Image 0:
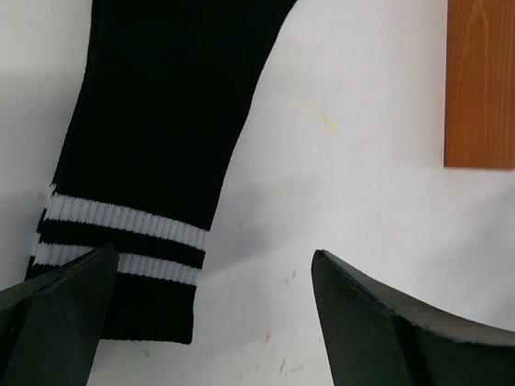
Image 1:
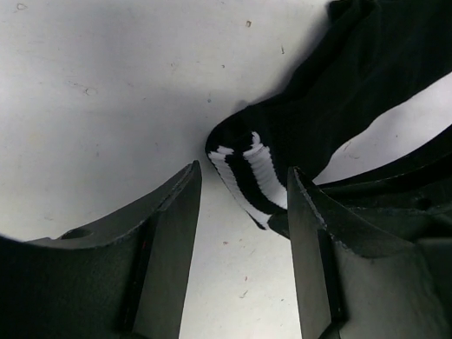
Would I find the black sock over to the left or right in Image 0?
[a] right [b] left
[b] left
